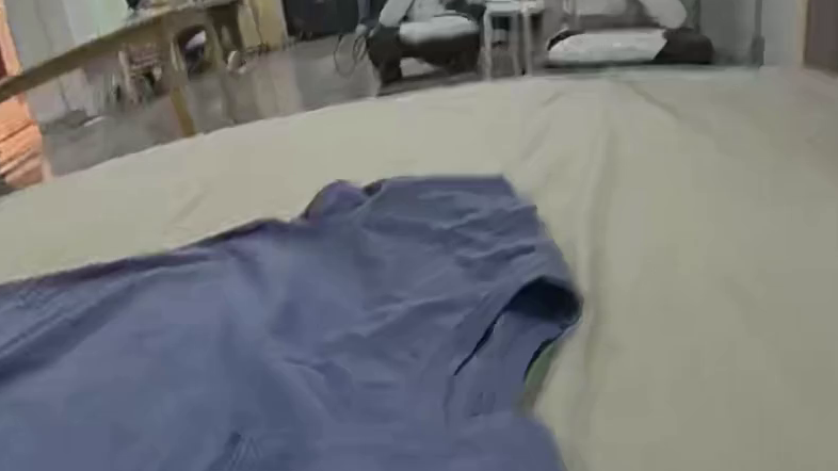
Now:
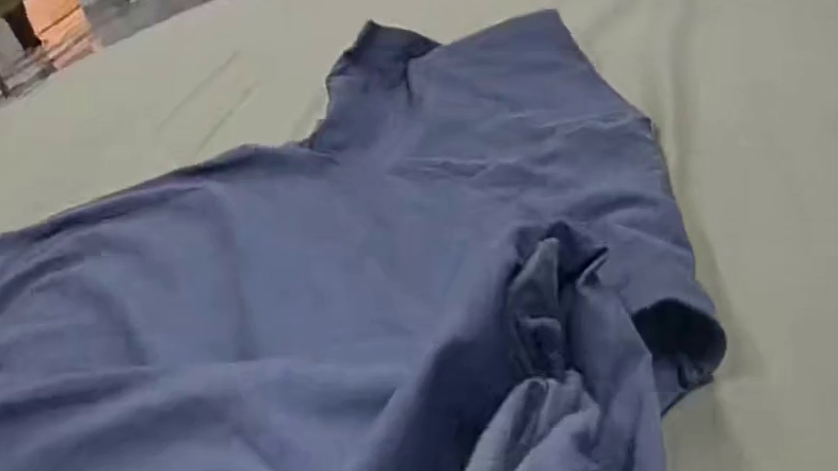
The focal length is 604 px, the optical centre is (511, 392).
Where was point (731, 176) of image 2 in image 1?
[639, 338]
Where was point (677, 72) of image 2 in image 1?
[594, 236]
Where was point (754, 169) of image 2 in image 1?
[658, 331]
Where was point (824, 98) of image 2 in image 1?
[723, 262]
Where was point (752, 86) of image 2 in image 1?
[659, 255]
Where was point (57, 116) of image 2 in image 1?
[18, 229]
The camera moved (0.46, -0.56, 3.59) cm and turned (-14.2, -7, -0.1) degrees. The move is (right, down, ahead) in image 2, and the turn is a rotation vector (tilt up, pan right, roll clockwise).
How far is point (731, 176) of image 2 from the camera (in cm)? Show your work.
Same point in image 1: (639, 338)
Lens distortion: too large to triangulate
Depth by eye ≈ 26.2 cm
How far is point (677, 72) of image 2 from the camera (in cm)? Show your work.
Same point in image 1: (594, 236)
Lens distortion: too large to triangulate
Depth by eye ≈ 33.3 cm
